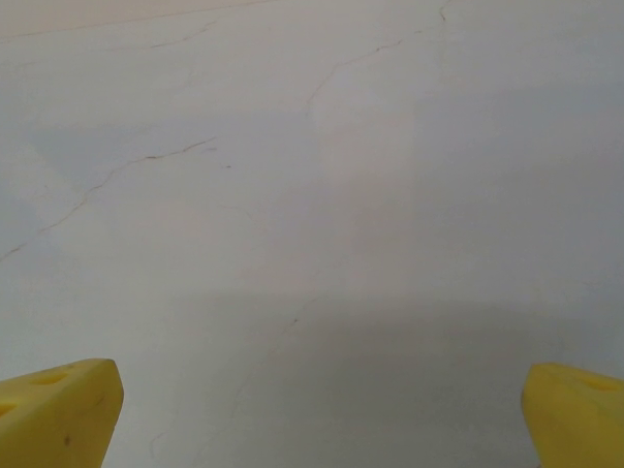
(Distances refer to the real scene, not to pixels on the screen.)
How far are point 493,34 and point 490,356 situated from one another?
10.02 inches

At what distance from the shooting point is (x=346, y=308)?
18.1cm

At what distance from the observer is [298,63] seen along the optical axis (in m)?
0.32

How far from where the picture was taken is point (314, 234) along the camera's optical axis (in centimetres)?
21.1

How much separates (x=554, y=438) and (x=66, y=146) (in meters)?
0.34

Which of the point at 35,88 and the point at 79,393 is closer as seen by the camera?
the point at 79,393

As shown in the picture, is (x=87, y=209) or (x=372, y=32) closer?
(x=87, y=209)

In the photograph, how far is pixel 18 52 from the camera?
42.6 centimetres

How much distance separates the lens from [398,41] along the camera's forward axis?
0.32m

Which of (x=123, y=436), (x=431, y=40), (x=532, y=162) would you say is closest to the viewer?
(x=123, y=436)

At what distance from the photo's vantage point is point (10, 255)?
23.7 cm

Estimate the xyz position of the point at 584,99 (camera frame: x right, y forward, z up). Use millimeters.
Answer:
(164, 242, 81)

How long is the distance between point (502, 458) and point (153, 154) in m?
0.26

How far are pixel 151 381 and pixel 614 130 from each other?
0.27 m

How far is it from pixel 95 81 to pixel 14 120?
0.237 feet

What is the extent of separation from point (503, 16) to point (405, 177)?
0.20 meters

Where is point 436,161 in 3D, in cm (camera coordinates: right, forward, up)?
(7.0, 22.9, 4.1)

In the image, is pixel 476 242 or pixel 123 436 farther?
pixel 476 242

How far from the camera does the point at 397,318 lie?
174 millimetres

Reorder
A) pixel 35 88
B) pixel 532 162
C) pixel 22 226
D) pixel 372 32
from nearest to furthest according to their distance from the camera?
pixel 532 162
pixel 22 226
pixel 372 32
pixel 35 88

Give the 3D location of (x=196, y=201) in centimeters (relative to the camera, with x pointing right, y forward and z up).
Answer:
(-6.8, 23.9, 1.9)

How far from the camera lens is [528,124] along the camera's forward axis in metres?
0.24

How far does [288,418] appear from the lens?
0.16m
